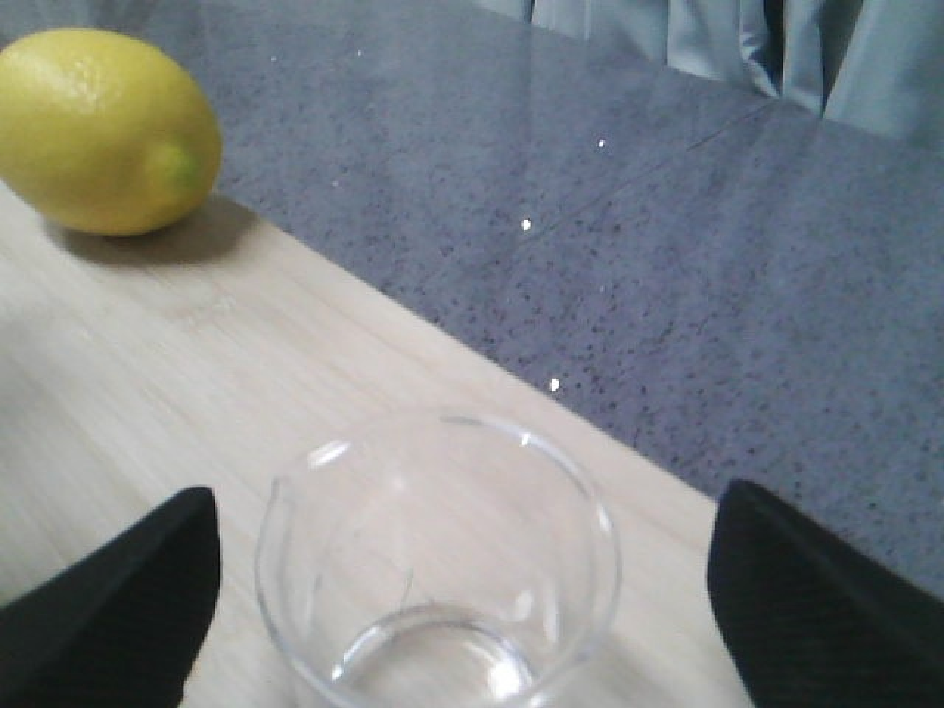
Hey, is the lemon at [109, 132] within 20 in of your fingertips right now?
Yes

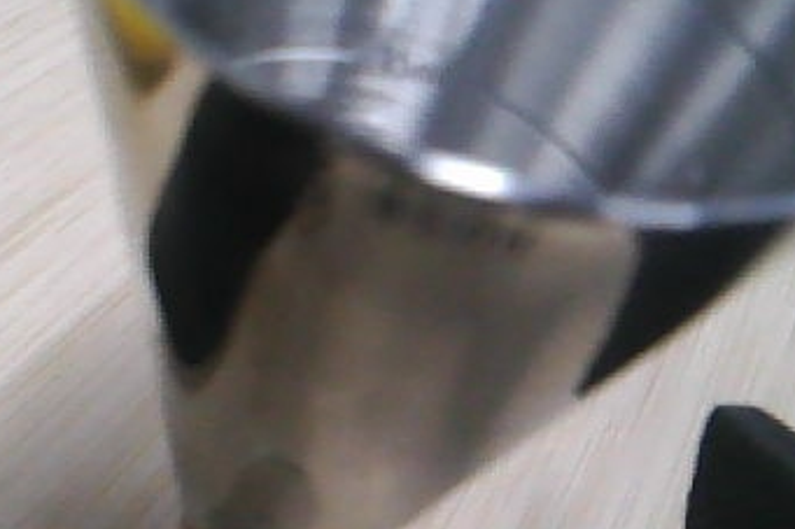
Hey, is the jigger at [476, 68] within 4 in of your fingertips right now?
Yes

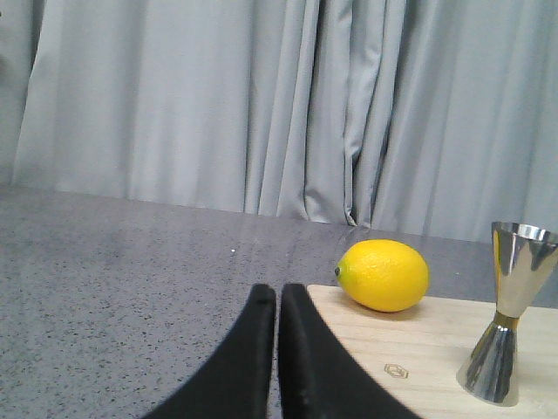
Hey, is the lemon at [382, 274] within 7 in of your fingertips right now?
No

